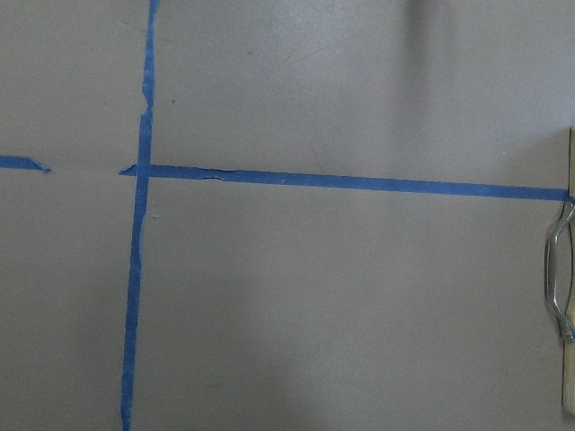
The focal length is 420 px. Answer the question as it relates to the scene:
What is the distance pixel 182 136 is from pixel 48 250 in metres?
0.140

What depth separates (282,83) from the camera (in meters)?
0.341

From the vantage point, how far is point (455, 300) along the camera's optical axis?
343 mm

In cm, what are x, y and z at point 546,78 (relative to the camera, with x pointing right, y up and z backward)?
(21.8, 11.5, -35.0)

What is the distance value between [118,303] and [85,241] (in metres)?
0.057

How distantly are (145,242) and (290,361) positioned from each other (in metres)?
0.151

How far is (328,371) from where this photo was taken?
0.337 metres

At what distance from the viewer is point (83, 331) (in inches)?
13.00

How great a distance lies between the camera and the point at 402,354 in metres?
0.340

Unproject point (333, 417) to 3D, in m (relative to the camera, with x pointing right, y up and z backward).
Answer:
(0.037, -0.165, -0.337)

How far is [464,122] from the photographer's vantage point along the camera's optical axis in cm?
34.6

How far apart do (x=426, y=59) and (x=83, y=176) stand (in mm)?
296

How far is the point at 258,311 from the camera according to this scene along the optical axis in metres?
0.336

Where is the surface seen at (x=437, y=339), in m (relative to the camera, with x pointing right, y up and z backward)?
(0.123, -0.104, -0.342)

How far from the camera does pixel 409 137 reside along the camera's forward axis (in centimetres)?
34.4

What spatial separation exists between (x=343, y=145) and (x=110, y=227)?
20.0cm

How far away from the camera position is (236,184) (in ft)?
1.108

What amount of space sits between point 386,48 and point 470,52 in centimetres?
7.1

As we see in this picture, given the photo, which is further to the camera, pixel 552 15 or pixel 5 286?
pixel 552 15

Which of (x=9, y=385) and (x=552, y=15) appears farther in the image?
(x=552, y=15)
